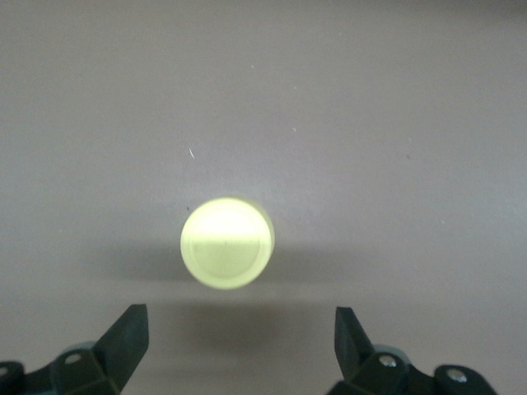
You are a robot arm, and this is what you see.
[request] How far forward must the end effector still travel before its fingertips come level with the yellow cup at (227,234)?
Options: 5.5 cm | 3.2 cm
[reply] 3.2 cm
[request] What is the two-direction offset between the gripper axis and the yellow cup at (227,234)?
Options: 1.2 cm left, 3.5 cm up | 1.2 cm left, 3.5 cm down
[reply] 1.2 cm left, 3.5 cm up
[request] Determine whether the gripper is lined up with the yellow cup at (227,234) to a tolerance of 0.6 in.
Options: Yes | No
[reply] No
